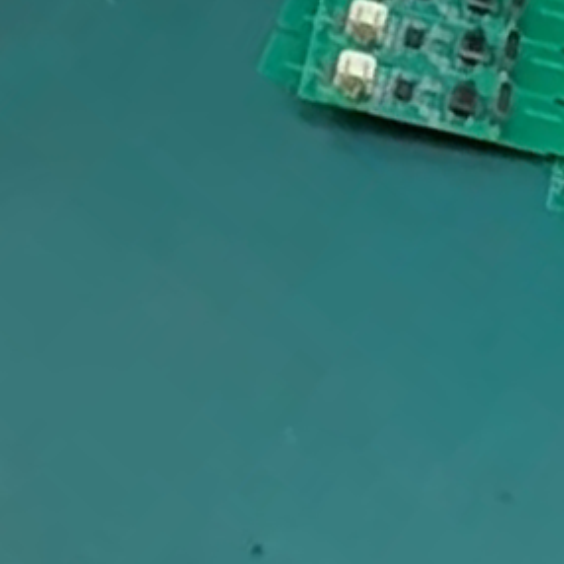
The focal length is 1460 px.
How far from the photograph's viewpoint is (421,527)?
289 mm

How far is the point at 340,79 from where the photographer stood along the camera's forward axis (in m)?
0.314

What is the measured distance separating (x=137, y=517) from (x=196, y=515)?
0.037 feet

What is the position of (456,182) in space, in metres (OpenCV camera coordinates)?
(0.039, -0.022, 0.323)

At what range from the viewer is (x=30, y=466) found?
29.2cm

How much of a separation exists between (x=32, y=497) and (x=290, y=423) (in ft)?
0.173

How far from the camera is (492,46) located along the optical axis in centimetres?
32.1

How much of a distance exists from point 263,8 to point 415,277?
0.075 metres

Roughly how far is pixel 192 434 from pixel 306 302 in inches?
1.50

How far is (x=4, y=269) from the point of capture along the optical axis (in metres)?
0.308

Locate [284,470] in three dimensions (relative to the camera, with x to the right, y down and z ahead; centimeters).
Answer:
(0.1, 3.7, 29.3)

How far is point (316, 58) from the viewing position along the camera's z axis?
32.2cm

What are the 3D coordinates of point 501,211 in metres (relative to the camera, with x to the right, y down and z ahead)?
(0.049, -0.015, 0.320)

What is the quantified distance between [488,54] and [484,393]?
7.6 centimetres

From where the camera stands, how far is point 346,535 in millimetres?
288

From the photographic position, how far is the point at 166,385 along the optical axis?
0.300 metres

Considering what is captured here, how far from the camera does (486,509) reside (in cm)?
29.2

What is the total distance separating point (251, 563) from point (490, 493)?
0.163ft
